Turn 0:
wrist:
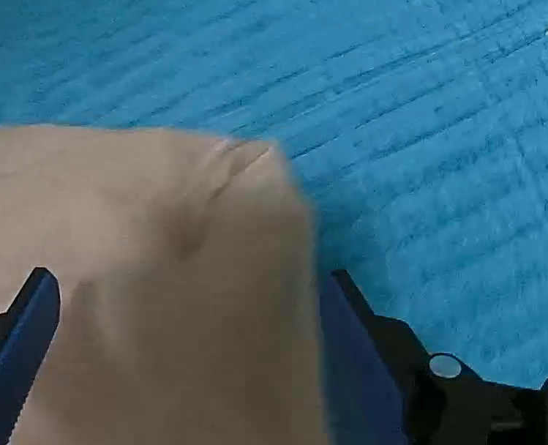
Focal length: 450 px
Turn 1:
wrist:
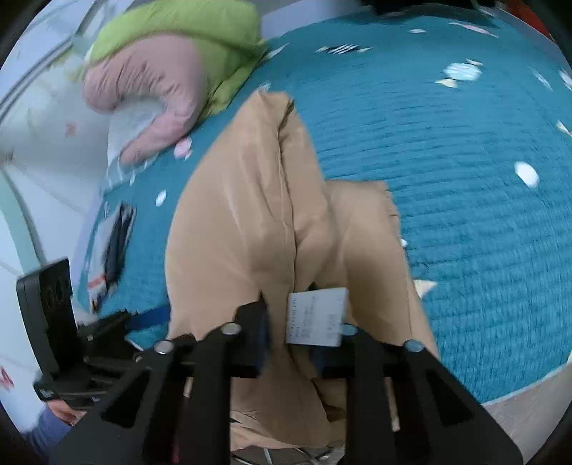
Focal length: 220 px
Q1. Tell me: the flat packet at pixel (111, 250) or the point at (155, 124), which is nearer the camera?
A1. flat packet at pixel (111, 250)

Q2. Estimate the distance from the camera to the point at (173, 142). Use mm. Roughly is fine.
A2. 589

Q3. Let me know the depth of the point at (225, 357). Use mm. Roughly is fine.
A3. 65

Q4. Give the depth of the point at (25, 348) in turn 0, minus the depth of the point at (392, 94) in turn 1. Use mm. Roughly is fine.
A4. -216

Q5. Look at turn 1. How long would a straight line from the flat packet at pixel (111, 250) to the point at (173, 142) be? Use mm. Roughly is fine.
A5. 374

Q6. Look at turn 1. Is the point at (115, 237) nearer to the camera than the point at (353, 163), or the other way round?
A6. point at (353, 163)

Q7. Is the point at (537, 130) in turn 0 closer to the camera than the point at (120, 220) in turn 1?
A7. Yep

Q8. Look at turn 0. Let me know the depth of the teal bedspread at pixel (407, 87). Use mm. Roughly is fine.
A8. 179

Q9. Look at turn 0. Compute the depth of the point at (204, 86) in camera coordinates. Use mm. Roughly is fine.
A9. 209

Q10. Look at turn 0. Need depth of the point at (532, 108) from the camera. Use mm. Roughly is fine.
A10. 161

